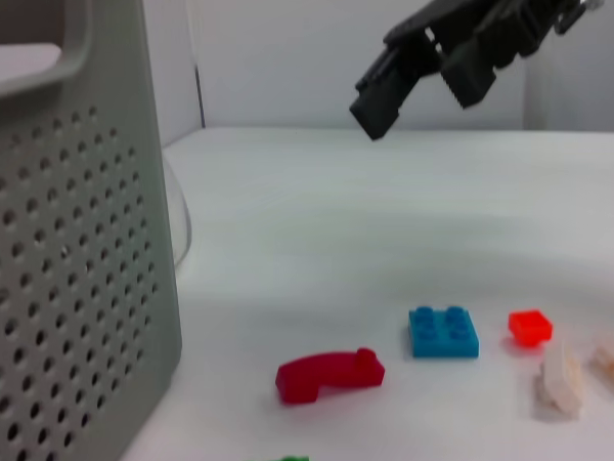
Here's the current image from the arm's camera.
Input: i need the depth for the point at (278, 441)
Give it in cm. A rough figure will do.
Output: 26
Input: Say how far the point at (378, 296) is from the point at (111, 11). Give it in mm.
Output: 224
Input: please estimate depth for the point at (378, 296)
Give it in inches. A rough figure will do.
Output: 15
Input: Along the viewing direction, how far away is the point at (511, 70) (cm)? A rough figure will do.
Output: 72
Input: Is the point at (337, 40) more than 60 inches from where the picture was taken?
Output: Nope.
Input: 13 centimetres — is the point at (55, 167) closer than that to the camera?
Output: Nope.
